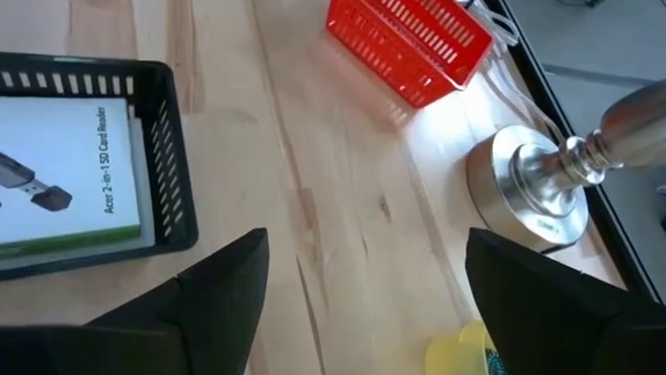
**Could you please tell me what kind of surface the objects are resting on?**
A light wooden tabletop

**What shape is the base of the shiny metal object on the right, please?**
Round

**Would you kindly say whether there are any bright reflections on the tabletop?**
Yes, there is a bright glare

**Depth to the black bin located at (x=167, y=163), please.**
Approximately 8 inches.

**Camera-to-surface at (x=632, y=30) range?**
Roughly 129 inches from the viewpoint.

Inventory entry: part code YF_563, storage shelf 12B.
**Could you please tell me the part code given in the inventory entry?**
YF_563

